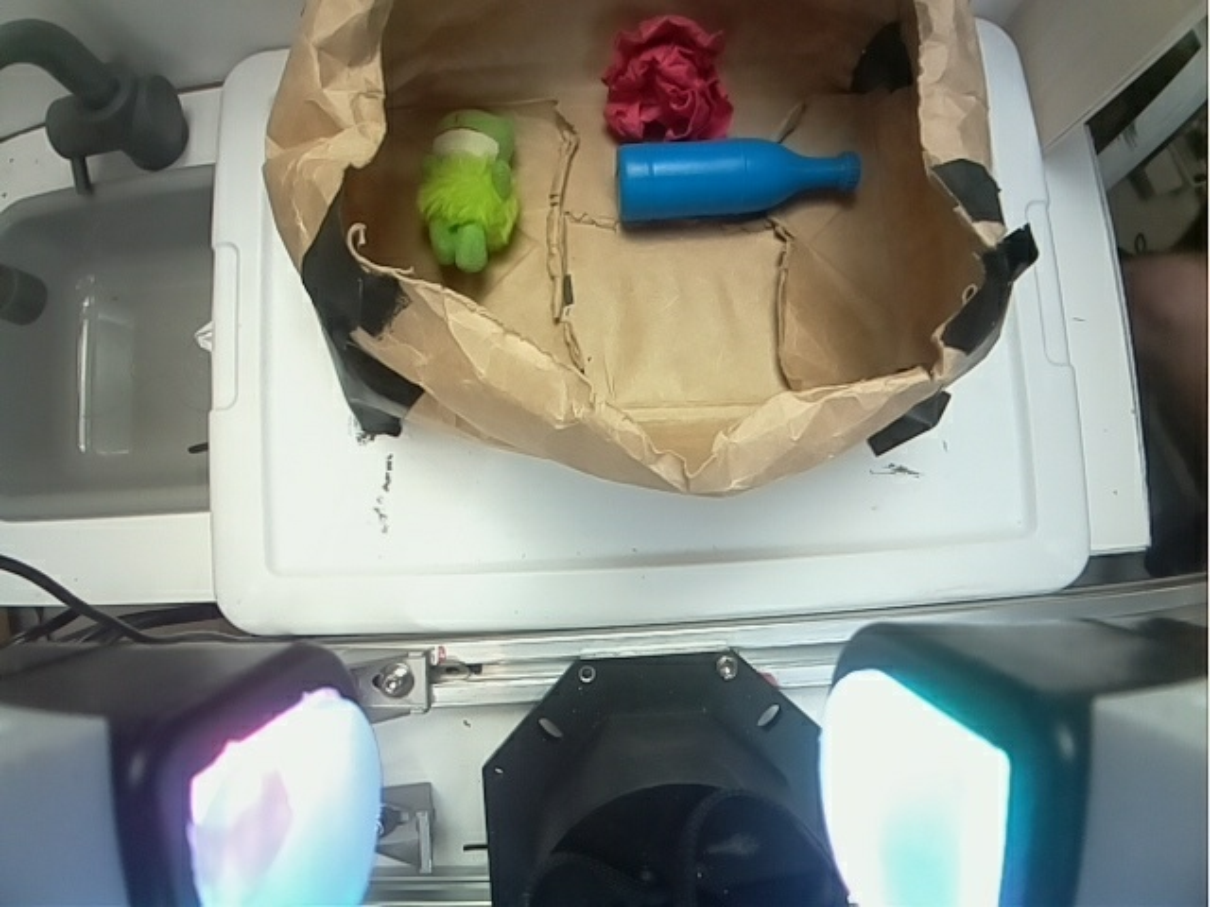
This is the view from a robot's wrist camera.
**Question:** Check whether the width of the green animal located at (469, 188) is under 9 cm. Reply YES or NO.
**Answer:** YES

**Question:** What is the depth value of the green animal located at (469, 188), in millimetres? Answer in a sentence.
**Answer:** The green animal located at (469, 188) is at a depth of 267 mm.

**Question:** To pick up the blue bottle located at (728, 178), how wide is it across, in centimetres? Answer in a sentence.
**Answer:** The blue bottle located at (728, 178) has a width of 3.3 cm.

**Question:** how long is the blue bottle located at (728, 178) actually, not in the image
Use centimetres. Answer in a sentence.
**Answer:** Lengthwise, the blue bottle located at (728, 178) comes in at around 11.2 cm.

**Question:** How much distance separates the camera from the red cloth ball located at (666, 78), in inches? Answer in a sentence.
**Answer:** Relative to the camera, the red cloth ball located at (666, 78) sits at a depth of 10.5 in.

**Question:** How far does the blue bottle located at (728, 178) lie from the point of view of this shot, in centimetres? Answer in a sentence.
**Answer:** Seen from the camera, the blue bottle located at (728, 178) lies at a depth of 27.1 cm.

